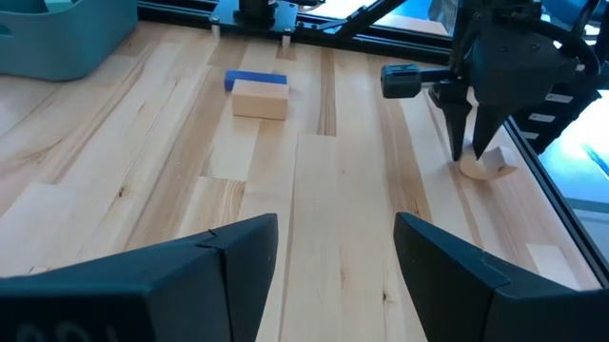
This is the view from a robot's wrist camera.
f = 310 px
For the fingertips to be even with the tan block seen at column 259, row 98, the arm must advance 25 cm.
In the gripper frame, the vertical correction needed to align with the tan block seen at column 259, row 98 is 2 cm up.
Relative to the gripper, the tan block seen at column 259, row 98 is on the left.
